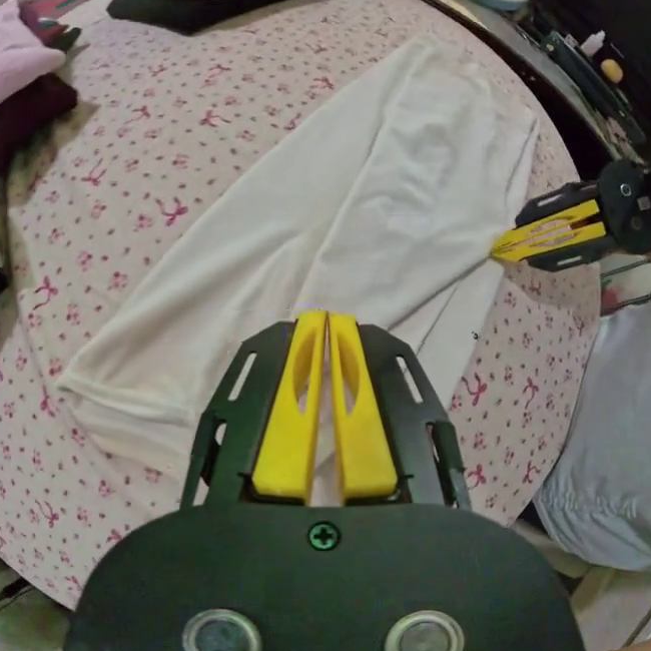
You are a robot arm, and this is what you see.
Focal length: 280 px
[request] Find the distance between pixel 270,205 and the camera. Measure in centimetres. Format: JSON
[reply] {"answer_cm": 22.2}
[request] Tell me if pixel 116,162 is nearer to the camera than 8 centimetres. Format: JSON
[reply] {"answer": false}
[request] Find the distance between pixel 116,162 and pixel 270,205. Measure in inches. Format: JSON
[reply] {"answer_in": 6.6}
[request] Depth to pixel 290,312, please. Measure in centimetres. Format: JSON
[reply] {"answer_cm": 21.4}
